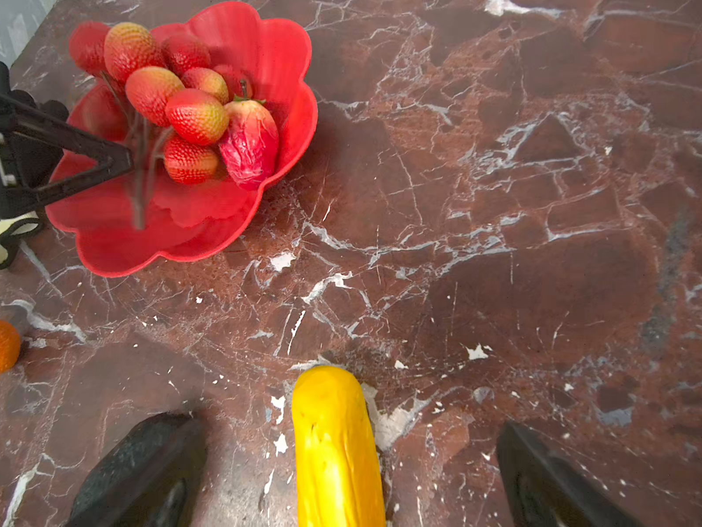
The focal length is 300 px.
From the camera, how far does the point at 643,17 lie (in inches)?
9.46

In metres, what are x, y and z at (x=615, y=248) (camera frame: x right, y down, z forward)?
(0.172, -0.009, 0.194)

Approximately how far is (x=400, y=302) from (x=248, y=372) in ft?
0.403

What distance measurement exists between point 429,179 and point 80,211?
0.971 feet

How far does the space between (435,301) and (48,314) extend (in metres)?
0.358

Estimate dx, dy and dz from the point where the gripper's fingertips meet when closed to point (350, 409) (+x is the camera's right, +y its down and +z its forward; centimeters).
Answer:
(0.2, 2.4, 6.8)

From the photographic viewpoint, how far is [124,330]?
257 millimetres

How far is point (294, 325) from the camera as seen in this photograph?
0.738 feet

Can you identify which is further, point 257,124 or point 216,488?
point 257,124

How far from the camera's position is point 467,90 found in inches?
10.06

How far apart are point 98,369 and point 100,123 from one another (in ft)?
0.718

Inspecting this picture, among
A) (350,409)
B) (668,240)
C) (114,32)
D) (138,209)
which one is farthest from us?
(138,209)

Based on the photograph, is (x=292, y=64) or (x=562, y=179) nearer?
(x=562, y=179)

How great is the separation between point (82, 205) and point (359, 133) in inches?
9.81

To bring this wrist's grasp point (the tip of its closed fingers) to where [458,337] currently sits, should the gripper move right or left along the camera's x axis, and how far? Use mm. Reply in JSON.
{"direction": "right", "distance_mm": 73}

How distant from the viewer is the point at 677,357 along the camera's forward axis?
17.0 centimetres

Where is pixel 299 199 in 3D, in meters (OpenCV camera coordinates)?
(-0.045, -0.052, 0.259)

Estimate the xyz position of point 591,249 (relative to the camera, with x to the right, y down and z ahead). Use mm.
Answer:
(158, -8, 197)

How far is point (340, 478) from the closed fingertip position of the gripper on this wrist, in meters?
0.074

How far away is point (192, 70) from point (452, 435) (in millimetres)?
325

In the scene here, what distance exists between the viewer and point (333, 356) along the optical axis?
0.695ft

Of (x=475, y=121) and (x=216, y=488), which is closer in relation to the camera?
(x=216, y=488)

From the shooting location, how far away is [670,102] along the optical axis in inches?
8.47

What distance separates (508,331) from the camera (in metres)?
0.193

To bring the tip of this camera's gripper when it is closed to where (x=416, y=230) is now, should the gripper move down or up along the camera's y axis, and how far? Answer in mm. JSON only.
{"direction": "up", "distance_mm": 74}

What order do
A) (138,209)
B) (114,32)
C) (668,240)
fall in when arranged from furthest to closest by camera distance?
(138,209) > (114,32) > (668,240)

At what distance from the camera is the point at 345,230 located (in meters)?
0.240
